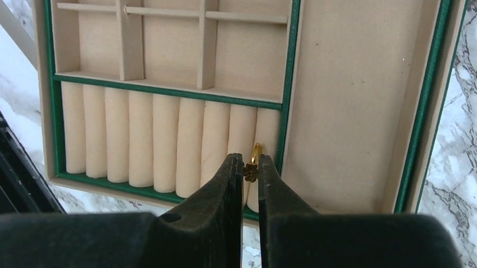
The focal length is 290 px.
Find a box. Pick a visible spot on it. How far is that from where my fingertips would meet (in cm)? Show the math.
Where the fingertips would meet: pixel (252, 160), depth ≈ 14.9 cm
Box: pixel (285, 53), depth ≈ 15.8 cm
Forward = object depth - fingertip depth = 15.8 - 14.9 = 0.9 cm
Right of the fingertips ≈ 1.8 cm
Down from the fingertips ≈ -5.6 cm
Total distance = √(forward² + right² + down²) = √(0.9² + 1.8² + (-5.6)²) = 6.0 cm
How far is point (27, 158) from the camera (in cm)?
27.7
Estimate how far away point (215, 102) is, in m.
0.162
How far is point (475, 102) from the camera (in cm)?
18.3
